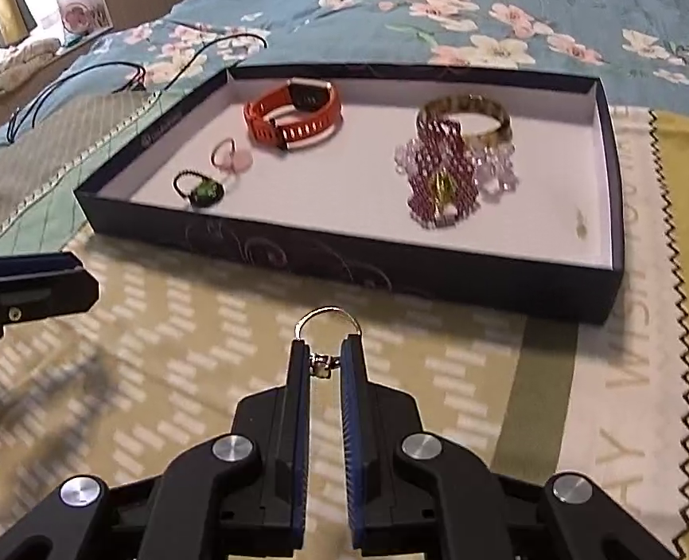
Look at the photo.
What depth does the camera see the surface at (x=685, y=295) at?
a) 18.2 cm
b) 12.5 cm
a

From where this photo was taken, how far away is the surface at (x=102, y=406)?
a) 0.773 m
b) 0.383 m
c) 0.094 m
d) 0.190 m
d

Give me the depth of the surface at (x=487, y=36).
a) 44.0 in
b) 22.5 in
b

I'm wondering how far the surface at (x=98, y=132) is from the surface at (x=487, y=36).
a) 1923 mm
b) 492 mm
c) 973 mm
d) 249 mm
b

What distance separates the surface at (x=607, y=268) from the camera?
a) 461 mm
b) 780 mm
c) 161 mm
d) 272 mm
c

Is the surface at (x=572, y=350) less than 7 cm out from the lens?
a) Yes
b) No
b

